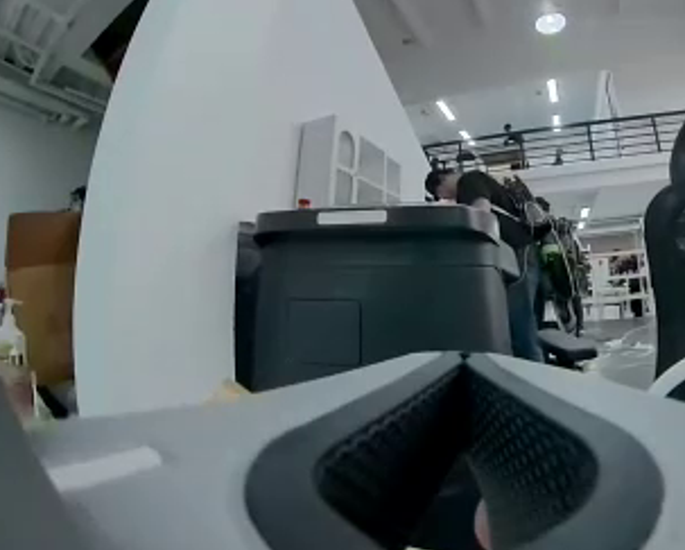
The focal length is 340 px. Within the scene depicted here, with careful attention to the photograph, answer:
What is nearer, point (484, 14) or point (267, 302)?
point (267, 302)

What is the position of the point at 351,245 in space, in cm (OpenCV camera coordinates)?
(1.6, -5.4, 66.1)

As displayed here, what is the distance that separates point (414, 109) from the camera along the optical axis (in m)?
5.84

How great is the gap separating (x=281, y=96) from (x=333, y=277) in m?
1.63

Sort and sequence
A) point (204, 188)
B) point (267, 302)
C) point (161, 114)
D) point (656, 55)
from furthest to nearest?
point (656, 55) → point (267, 302) → point (204, 188) → point (161, 114)

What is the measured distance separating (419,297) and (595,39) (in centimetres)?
610.3

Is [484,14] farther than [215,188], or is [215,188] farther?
[484,14]

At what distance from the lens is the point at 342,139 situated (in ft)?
6.81

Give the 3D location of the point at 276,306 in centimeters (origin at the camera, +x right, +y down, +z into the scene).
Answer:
(-13.0, 6.3, 72.7)

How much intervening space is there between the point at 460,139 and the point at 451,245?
5.85 meters

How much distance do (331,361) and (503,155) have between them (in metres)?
5.58

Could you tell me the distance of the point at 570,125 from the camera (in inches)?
168.13

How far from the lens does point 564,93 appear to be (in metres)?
4.33

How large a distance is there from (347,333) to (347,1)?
2885 millimetres

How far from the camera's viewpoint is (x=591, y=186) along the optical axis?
4140 mm

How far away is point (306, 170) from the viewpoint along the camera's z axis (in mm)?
2050

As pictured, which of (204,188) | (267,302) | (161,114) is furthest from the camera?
(267,302)

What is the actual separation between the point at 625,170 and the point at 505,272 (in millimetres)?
5205

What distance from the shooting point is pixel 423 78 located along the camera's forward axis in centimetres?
539.8

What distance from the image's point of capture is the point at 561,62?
3.98 metres

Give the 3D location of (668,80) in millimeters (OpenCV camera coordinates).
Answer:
(4970, -2939, 3083)

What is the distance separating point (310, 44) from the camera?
2060mm

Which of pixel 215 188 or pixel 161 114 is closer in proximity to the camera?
pixel 161 114
